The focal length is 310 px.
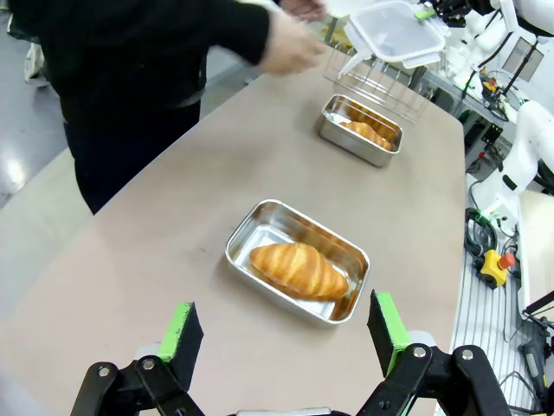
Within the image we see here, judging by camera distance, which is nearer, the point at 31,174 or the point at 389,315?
the point at 389,315

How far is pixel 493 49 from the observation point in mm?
1330

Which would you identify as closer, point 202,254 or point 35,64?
point 202,254

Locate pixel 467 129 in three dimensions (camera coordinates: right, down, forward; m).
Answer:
(1.473, -0.644, 2.074)

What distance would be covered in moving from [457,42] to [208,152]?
269.5 cm

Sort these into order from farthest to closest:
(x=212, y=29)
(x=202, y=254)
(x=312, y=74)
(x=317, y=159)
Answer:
(x=312, y=74) → (x=317, y=159) → (x=202, y=254) → (x=212, y=29)

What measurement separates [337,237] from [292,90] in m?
0.47

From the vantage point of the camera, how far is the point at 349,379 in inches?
14.99

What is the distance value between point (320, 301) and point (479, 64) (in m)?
1.86

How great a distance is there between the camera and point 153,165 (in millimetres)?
516

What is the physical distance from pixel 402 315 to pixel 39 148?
205.2 centimetres

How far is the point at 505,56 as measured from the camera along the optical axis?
1.81 metres

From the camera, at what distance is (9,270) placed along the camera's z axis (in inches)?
42.70

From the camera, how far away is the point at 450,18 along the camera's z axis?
0.46 m

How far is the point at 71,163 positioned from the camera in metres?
1.52

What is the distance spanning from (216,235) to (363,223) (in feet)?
0.86

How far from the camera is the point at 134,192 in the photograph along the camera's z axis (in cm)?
47.4

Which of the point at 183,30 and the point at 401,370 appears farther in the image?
the point at 183,30

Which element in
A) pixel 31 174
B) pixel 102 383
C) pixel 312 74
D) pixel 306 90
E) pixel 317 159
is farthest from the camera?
pixel 31 174

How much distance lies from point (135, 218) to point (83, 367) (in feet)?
0.77

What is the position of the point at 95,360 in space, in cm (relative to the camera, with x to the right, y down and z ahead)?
(-22.6, 18.4, 31.6)

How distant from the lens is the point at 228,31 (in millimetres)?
367

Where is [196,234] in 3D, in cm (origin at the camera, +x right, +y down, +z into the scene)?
(-12.0, 3.3, 46.0)
